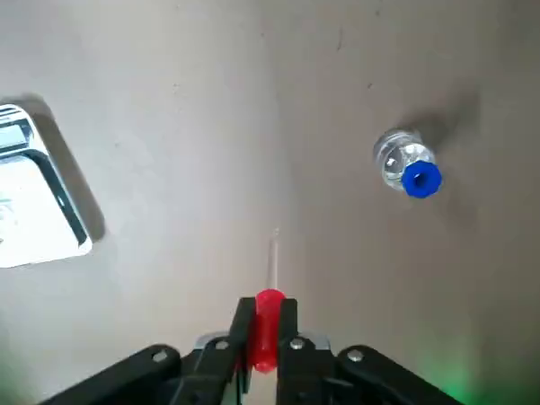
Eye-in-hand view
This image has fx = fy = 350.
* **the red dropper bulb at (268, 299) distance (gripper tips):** 1.3 centimeters.
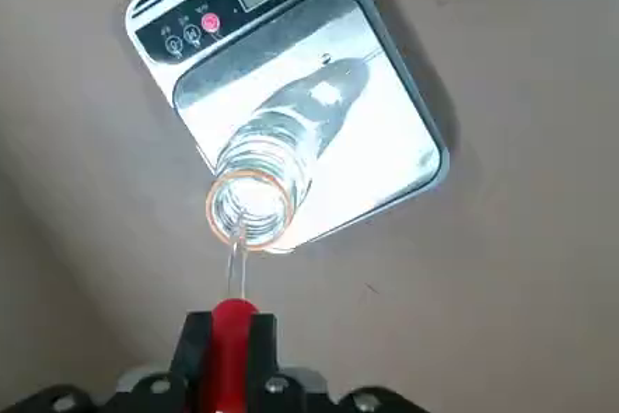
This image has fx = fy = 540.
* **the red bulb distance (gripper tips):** 2.6 centimeters.
